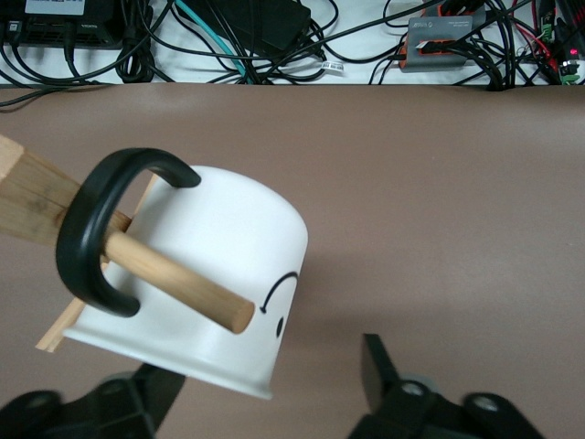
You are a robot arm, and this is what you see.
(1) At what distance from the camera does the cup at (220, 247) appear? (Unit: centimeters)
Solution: About 13.8cm.
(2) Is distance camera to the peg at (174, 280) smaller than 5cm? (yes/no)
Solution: No.
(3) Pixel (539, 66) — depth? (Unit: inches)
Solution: About 21.0in.
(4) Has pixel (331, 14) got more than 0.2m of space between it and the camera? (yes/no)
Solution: Yes.
